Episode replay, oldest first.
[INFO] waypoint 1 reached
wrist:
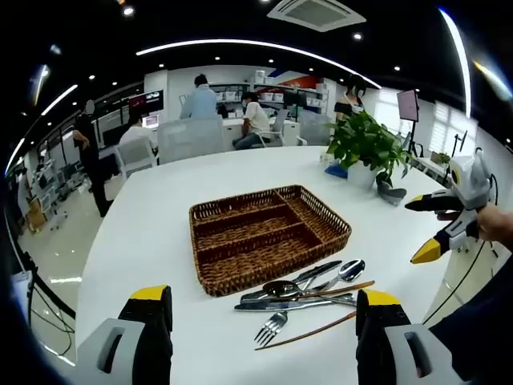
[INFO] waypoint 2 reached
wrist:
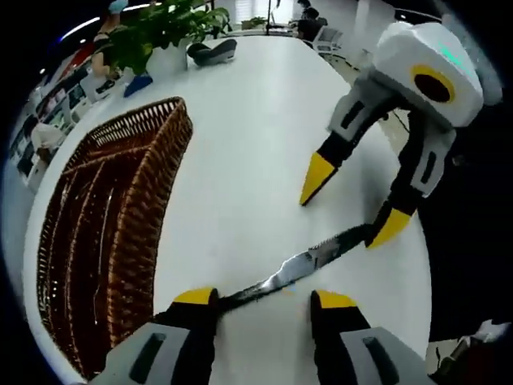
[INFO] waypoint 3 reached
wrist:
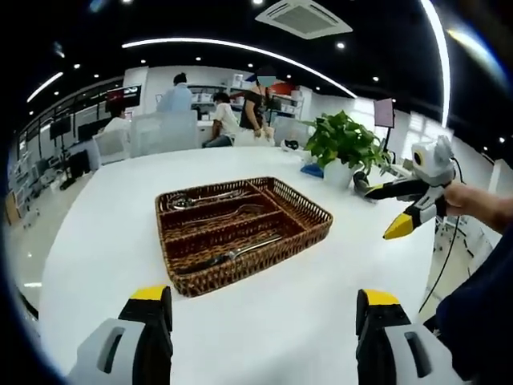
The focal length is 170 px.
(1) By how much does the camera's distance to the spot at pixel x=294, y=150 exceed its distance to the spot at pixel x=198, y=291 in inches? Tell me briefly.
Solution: By about 35.3 inches.
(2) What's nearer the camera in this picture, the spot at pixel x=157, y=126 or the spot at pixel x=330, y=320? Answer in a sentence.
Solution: The spot at pixel x=330, y=320 is nearer.
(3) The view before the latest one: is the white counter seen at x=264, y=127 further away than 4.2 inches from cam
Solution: yes
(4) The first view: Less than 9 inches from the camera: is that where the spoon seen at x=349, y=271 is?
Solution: no
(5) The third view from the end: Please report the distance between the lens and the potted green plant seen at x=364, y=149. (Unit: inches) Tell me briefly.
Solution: Looks like 20.6 inches.
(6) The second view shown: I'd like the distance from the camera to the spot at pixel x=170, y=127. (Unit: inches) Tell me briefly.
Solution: About 6.1 inches.
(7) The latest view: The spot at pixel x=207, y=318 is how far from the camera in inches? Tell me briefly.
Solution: Somewhere near 7.4 inches.
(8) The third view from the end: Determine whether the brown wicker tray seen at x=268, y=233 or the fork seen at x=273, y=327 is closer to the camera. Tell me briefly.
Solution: Closer: the fork
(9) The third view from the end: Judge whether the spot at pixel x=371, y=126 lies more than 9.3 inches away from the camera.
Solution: yes
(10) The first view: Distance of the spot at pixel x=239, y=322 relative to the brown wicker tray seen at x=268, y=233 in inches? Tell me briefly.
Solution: Close to 7.7 inches.
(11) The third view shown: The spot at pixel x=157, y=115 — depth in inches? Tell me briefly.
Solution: About 29.7 inches.
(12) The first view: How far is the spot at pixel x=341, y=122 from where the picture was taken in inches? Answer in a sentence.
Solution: That's 22.8 inches.
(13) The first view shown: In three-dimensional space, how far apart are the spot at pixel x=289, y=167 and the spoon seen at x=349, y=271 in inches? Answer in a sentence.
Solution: I get 24.3 inches.
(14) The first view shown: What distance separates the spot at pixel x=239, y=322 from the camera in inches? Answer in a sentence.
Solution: I'd estimate 9.2 inches.
